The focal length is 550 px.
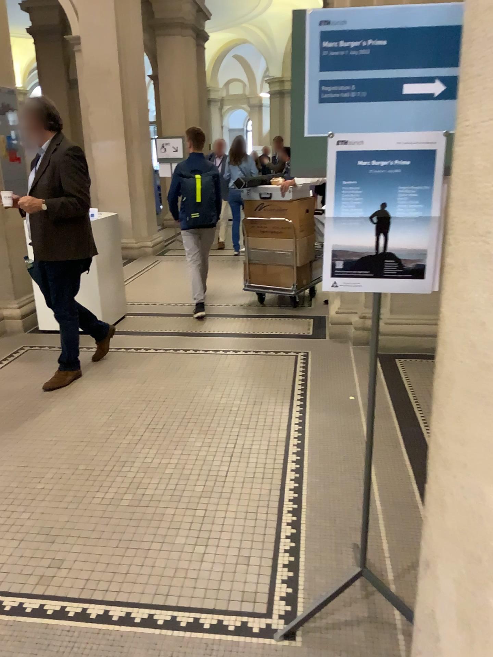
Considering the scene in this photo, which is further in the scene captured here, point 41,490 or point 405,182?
point 41,490

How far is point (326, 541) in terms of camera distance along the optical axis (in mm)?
2178

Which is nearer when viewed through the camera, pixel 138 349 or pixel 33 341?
pixel 138 349

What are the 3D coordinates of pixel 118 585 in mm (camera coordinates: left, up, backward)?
(467, -933, -1971)

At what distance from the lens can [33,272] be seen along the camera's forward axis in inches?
145

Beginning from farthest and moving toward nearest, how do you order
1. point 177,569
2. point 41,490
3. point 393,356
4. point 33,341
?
1. point 33,341
2. point 393,356
3. point 41,490
4. point 177,569

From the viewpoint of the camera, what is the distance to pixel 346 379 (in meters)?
3.74

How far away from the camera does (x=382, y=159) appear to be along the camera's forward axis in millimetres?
1422

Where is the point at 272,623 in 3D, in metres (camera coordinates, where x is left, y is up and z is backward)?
(-0.08, -0.97, -1.79)

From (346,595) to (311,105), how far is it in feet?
5.24

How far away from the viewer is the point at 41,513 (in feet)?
7.82

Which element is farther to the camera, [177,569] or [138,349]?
[138,349]

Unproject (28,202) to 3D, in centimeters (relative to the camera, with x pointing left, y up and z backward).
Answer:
(146, 83, -364)

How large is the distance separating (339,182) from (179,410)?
2.18 metres

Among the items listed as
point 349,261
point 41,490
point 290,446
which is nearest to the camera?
point 349,261

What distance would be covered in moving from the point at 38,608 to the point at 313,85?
1883mm

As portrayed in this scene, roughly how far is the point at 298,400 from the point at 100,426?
1.20 metres

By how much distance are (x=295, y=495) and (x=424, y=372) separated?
180 cm

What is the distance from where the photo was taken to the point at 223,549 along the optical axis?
7.02 feet

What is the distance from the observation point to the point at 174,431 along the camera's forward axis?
10.1 feet

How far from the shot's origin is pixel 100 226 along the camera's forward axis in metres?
4.74

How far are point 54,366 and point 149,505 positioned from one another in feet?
6.69

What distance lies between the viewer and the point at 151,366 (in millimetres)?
4031
